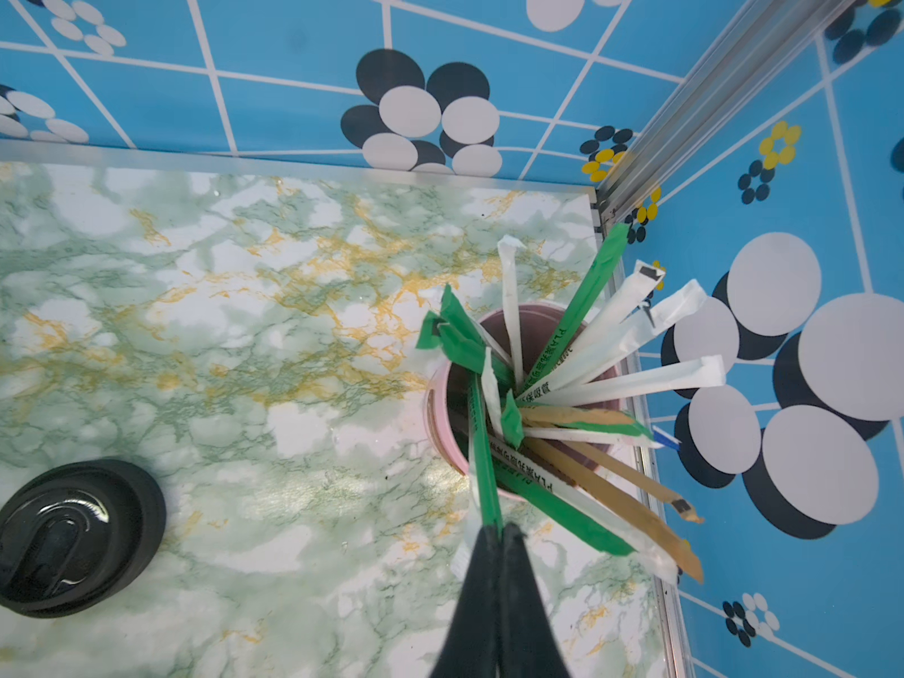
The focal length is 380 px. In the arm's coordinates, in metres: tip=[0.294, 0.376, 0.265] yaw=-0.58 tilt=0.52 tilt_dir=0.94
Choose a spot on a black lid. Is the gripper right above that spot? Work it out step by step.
Black lid: at (74, 538)
Where the gripper would land: (487, 547)
Gap right in the image ≈ -0.260 m
Gap up in the image ≈ -0.069 m, ignoring height (the point only appears above the landing spot because of the viewpoint)
Image right, in the arm's axes = (cos(yaw), sin(yaw)) = (cos(-0.58), sin(-0.58)) = (0.836, -0.548)
Image up, in the arm's axes = (-sin(yaw), cos(yaw)) = (0.548, 0.836)
Move = gap right × image right + gap up × image up = -0.260 × (0.836, -0.548) + (-0.069) × (0.548, 0.836) = (-0.255, 0.085) m
Target = tip + move = (0.294, 0.376) + (-0.255, 0.085) = (0.039, 0.461) m
Length of the move = √((-0.255)² + 0.085²) = 0.269 m
Lined up (within 0.02 m)? 0.269 ≥ 0.02, so no
